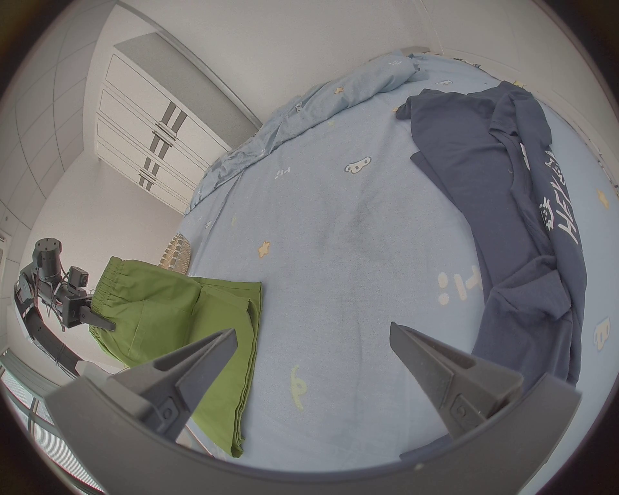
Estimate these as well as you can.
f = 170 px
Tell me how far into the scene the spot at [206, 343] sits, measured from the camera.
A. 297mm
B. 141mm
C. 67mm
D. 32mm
C. 67mm

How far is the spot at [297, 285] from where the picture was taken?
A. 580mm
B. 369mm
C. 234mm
C. 234mm

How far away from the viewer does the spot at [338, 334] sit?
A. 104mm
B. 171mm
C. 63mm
B. 171mm

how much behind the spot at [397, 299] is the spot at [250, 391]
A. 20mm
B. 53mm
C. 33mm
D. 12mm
C. 33mm

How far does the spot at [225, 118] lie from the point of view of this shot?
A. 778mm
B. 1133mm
B. 1133mm

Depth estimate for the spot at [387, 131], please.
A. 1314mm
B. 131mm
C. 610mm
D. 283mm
D. 283mm

